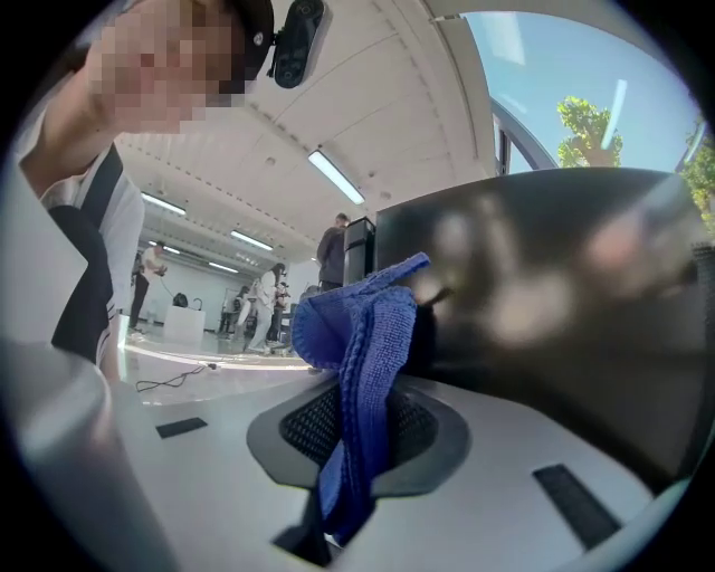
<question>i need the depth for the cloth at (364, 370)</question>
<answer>0.07 m</answer>
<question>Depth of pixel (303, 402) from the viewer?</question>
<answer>0.06 m</answer>
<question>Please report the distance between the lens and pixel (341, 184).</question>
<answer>2.43 m</answer>
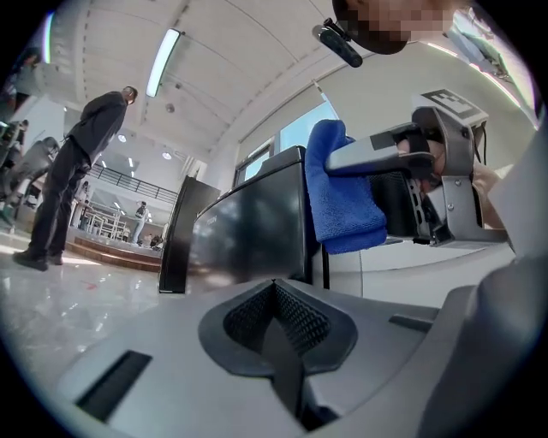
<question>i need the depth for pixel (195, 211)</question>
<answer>1.15 m</answer>
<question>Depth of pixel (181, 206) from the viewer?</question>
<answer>1.06 m</answer>
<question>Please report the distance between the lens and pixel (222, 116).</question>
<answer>2.16 m</answer>
